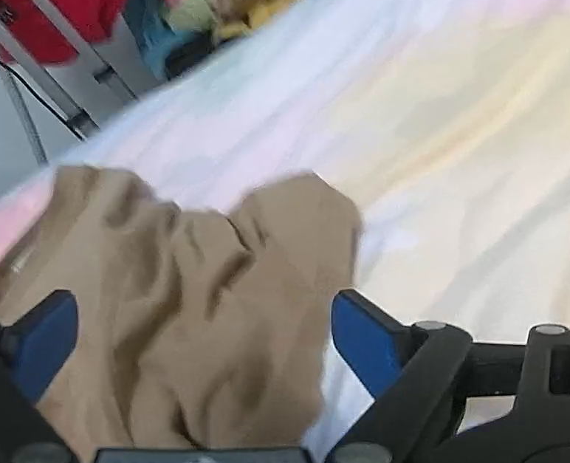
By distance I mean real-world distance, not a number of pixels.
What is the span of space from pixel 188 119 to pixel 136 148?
6.0cm

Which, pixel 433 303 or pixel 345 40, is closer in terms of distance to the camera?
pixel 433 303

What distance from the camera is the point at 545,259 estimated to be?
20.4 centimetres

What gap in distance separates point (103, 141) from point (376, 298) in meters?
0.376

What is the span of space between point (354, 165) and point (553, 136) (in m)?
0.111

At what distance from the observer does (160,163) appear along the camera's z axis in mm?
423

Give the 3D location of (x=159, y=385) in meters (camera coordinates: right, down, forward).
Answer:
(-0.056, 0.072, 0.245)

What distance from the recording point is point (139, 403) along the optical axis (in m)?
0.241

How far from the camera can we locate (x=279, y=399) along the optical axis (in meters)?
0.213

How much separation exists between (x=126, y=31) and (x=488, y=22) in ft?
3.612

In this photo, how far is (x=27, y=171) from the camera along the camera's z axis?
1.632 metres

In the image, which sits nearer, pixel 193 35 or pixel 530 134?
pixel 530 134

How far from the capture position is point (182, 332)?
262 millimetres

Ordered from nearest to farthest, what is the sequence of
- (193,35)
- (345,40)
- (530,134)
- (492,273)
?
(492,273)
(530,134)
(345,40)
(193,35)

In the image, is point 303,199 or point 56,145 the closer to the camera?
point 303,199

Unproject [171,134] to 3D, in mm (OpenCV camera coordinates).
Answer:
(-92, -79, 439)

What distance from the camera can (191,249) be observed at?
0.287 m

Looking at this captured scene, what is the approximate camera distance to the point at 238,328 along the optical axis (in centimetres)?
24.2

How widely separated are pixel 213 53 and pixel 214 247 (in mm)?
884

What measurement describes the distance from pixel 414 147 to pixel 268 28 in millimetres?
244

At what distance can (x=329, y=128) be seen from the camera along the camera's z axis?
0.334m

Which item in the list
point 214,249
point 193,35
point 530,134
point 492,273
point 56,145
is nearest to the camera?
point 492,273

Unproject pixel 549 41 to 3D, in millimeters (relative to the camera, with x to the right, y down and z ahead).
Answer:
(154, -102, 274)
